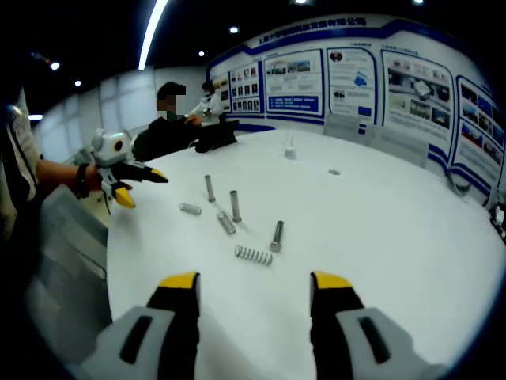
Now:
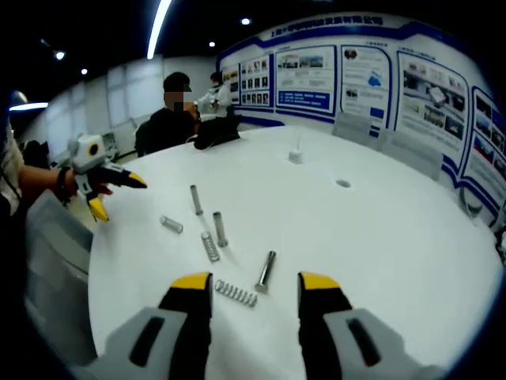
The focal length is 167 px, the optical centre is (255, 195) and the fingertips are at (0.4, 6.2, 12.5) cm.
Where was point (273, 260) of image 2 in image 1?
[282, 227]
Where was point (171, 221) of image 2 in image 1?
[190, 205]
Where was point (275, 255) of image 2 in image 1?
[283, 225]
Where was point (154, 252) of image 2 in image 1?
[176, 233]
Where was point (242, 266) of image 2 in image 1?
[256, 235]
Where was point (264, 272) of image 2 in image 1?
[277, 234]
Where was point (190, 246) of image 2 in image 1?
[208, 225]
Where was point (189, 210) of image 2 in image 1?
[203, 198]
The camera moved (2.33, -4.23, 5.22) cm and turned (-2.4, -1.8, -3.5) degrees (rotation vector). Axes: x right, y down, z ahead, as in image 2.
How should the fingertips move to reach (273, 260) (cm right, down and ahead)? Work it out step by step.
In image 1: (282, 227)
Lens distortion: too large to triangulate
Estimated depth ≈ 20.6 cm
Right of the camera ≈ 2.4 cm
Down from the camera ≈ 8.4 cm
From the fingertips = (right, down, depth) - fingertips = (2.4, 8.4, 20.6) - (0.4, 6.2, 12.5) = (2.0, 2.2, 8.1) cm
Would closing now pinch that exact spot? no
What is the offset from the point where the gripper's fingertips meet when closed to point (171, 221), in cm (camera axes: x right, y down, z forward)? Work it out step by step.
In image 1: (190, 205)
Lens distortion: small
Without the rotation = (190, 205) rotated by (2.4, 1.8, 3.5) degrees = (196, 194)
Disparity in y = 194 - 221 = -27 px
Pixels from centre = 194 - 195 = -1 px
Depth = (focal length × move down - pixels from centre × move ahead) / disparity = (167 × (-4.23) - (-1) × 5.22) / (-27) = (-706.41 - (-5.22)) / (-27) = -701.19 / (-27) = 26.0 cm
Right of the camera ≈ -14.5 cm
Down from the camera ≈ 4.4 cm
From the fingertips = (right, down, depth) - fingertips = (-14.5, 4.4, 26.0) - (0.4, 6.2, 12.5) = (-14.9, -1.8, 13.5) cm
Would closing now pinch that exact spot? no
